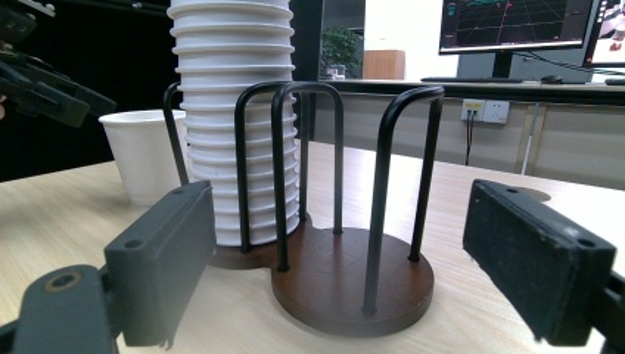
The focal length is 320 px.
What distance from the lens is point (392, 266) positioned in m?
0.214

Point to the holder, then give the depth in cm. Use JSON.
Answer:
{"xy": [354, 283], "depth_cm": 19.8}

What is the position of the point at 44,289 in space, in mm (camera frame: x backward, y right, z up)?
(-58, -49, -21)

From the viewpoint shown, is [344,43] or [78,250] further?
[344,43]

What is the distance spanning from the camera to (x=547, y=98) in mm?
917

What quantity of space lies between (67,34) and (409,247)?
124.4 centimetres

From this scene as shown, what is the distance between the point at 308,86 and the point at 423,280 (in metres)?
0.144

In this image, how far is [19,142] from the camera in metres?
0.913

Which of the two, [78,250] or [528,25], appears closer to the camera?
[78,250]

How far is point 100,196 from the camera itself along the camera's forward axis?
0.369m

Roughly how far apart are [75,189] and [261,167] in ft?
1.010

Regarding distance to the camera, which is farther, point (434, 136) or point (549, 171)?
point (549, 171)

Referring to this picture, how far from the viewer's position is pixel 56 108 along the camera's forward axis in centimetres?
27.4

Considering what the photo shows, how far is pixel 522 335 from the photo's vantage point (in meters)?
0.174

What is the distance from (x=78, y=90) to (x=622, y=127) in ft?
5.072

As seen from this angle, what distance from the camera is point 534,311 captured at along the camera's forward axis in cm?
6.7

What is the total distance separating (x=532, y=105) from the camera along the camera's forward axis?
125.4 centimetres

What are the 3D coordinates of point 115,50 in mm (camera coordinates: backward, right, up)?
(-1112, -686, 439)
